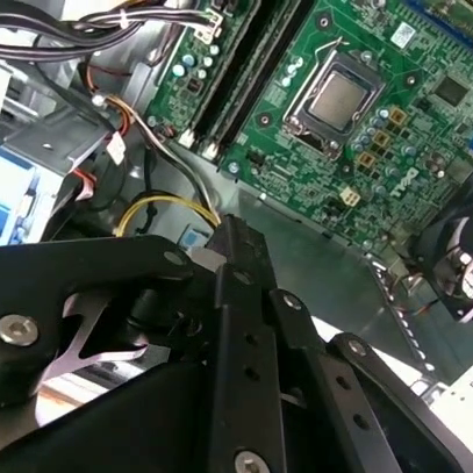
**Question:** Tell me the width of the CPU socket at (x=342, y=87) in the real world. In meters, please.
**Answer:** Roughly 0.047 m.

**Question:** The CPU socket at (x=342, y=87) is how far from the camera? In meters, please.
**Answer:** That's 0.324 m.

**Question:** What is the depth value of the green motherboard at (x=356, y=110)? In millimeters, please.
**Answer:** Its depth is about 332 mm.

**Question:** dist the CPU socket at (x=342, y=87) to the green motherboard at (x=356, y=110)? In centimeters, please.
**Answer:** roughly 2.0 cm

